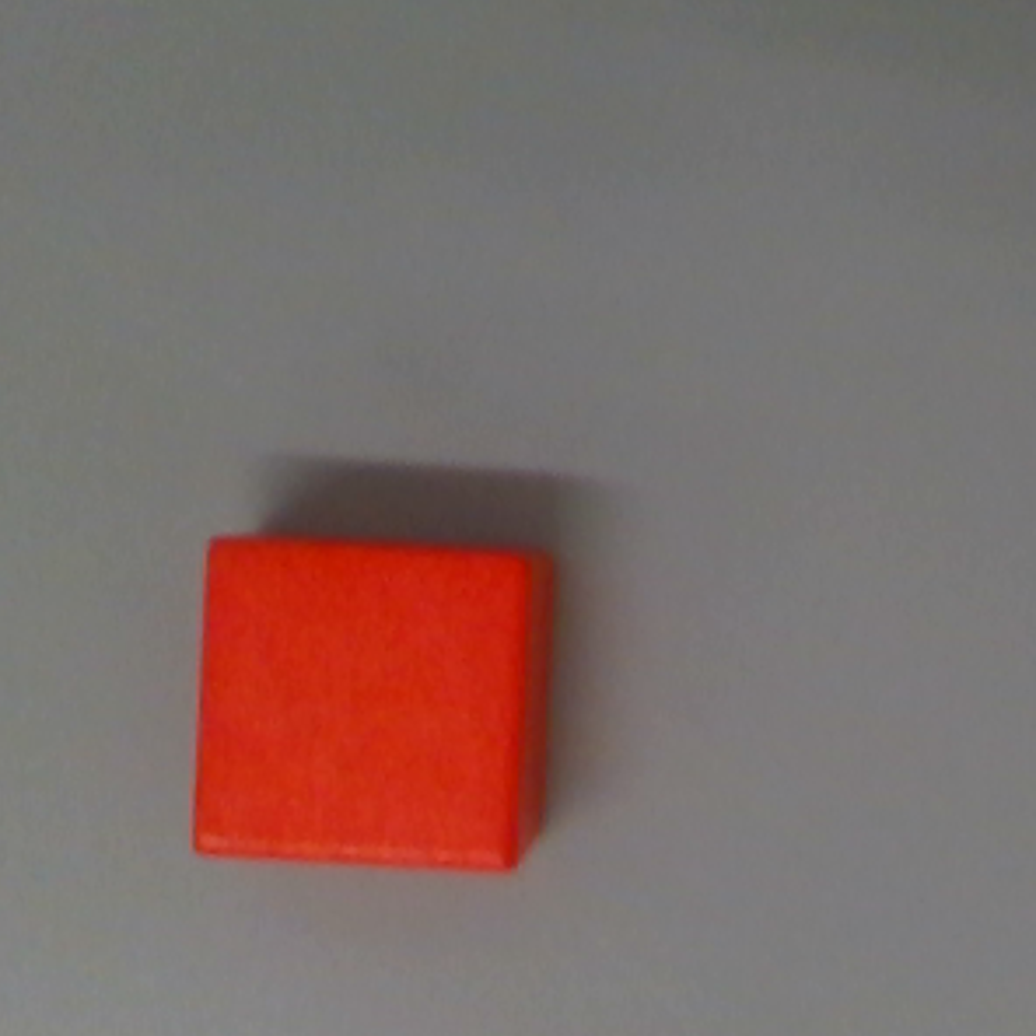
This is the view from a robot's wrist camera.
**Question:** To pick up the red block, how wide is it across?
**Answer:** About 46 millimetres.

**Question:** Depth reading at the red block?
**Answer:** It's roughly 292 millimetres from the lens.

